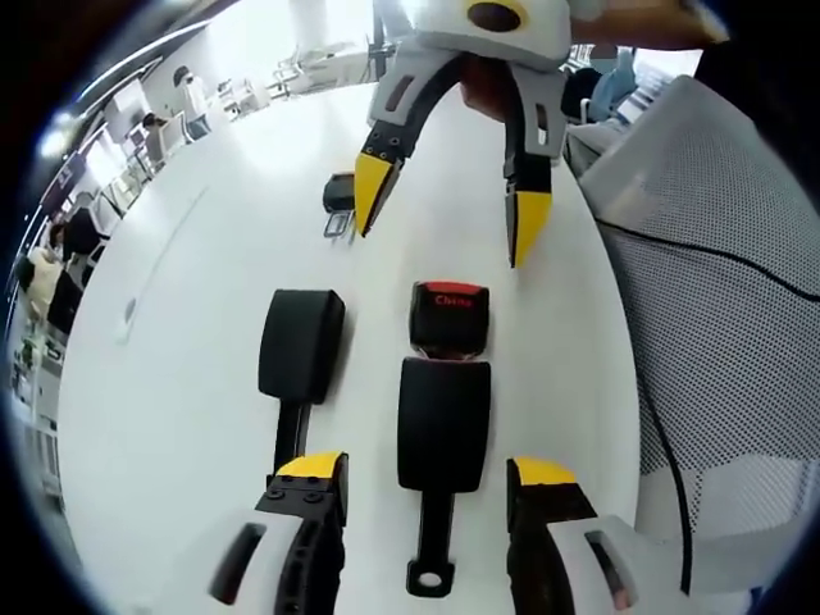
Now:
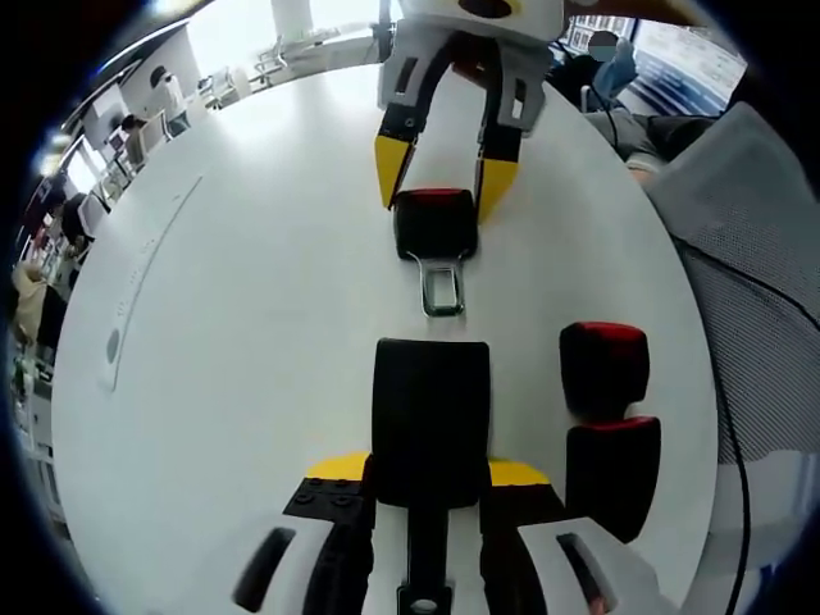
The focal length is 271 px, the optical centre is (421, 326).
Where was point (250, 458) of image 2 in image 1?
[203, 364]
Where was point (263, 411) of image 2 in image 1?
[218, 333]
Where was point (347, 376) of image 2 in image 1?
hidden
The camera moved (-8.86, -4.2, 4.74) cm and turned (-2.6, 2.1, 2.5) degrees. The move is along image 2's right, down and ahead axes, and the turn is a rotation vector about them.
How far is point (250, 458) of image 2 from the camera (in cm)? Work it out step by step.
In image 1: (203, 364)
Lens distortion: too large to triangulate
Depth ≈ 11.7 cm
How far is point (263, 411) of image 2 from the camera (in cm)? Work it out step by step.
In image 1: (218, 333)
Lens distortion: too large to triangulate
Depth ≈ 12.7 cm
